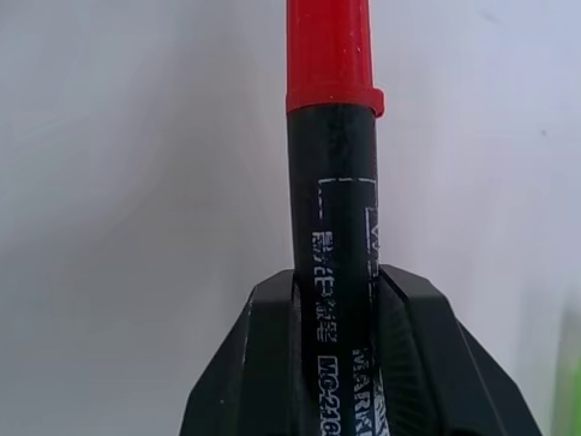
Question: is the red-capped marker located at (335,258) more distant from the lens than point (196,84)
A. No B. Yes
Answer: A.

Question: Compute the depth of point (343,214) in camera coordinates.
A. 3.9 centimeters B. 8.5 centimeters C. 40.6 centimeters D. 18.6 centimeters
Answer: B.

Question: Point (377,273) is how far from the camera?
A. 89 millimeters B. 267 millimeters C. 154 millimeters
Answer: A.

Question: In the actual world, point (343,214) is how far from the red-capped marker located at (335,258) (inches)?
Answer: 0.3 inches.

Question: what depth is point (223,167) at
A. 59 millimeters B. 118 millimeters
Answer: B.

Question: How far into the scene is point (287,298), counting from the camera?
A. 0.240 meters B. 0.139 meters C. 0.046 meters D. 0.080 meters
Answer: D.

